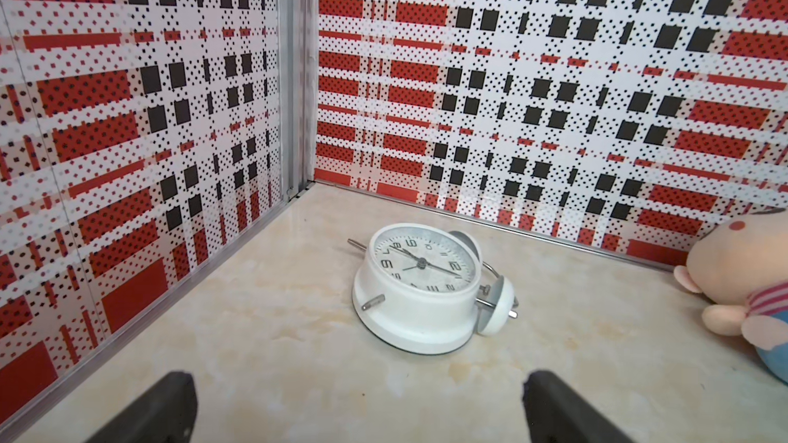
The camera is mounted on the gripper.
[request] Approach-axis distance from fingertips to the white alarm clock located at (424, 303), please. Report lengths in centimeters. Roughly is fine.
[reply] Roughly 14 centimeters.
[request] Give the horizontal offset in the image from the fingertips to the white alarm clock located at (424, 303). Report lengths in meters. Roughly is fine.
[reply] Right 0.05 meters.
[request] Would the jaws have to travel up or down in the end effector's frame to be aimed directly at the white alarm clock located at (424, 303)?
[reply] Down.
